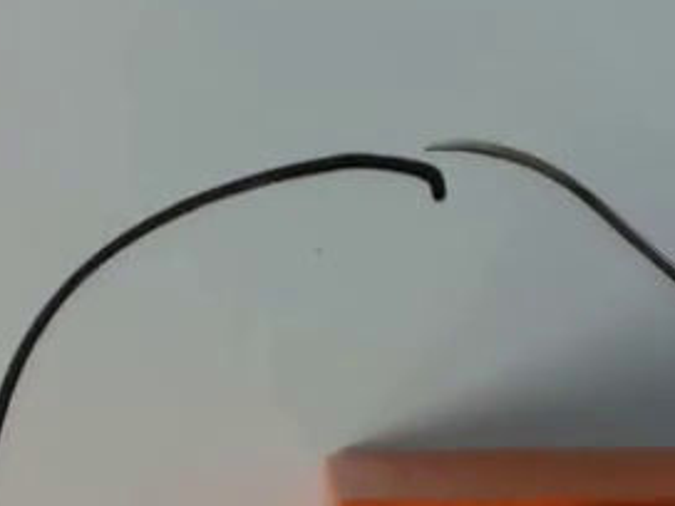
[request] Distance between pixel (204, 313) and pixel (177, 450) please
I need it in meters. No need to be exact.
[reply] I'd say 0.02 meters.
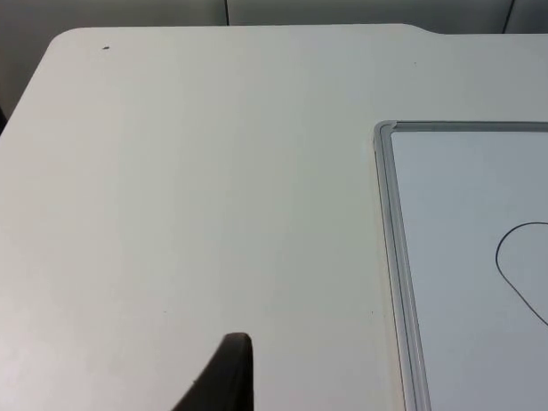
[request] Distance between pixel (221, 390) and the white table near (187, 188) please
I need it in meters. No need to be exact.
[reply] I'd say 0.46 meters.
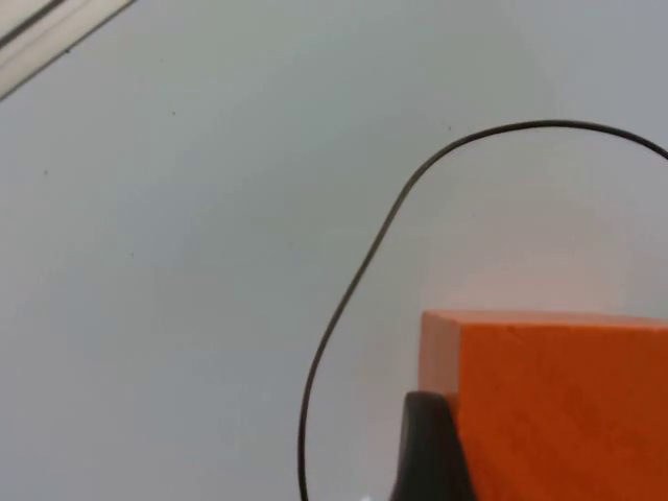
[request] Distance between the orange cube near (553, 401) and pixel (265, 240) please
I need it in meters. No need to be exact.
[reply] I'd say 0.08 meters.
